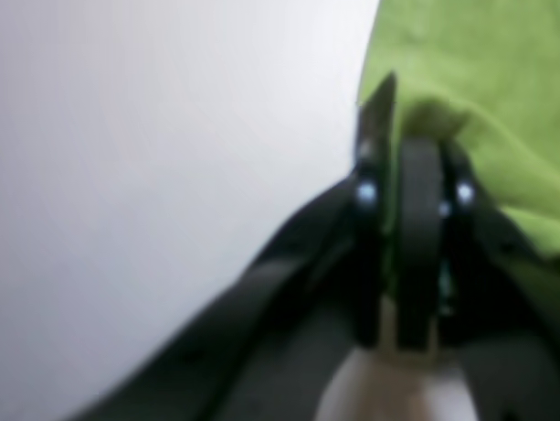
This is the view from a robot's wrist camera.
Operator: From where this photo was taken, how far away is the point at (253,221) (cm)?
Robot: About 17.4 cm.
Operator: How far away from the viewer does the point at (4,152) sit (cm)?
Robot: 20.4 cm.
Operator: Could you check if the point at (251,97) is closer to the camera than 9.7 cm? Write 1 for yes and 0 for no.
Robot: 0
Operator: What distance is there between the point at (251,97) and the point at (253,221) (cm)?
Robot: Approximately 4.5 cm.
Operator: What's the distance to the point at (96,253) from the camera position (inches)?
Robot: The camera is 7.3 in from the point at (96,253).
